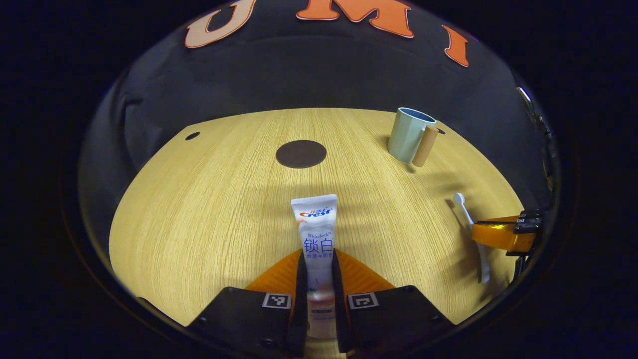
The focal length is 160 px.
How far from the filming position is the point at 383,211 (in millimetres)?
184

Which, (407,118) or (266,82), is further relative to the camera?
(266,82)

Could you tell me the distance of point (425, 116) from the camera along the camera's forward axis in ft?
0.726

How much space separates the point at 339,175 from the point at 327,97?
0.369 meters

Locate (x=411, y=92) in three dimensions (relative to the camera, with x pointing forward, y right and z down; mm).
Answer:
(413, 335, -373)

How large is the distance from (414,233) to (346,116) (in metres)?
0.373

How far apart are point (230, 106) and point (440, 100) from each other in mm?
801

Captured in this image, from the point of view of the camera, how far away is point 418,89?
39.6cm

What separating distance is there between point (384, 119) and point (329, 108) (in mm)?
177

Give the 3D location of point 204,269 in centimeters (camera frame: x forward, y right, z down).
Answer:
(11.8, -12.8, 11.0)

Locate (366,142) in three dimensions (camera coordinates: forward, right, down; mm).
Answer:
(303, 97, -95)

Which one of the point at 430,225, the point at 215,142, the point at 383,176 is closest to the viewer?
the point at 430,225

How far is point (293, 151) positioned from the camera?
0.890 feet

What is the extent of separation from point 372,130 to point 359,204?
0.244 m

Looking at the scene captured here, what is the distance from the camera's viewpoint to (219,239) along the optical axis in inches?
5.90

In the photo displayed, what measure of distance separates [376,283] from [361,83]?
1.820 ft

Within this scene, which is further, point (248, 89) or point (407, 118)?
point (248, 89)

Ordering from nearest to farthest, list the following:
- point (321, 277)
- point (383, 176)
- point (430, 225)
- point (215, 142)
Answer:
point (321, 277) < point (430, 225) < point (383, 176) < point (215, 142)

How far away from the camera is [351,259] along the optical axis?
12.1 cm

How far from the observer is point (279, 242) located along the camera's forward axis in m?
0.155

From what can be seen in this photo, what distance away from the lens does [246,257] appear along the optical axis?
0.456 ft

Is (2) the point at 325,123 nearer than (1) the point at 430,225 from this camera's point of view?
No
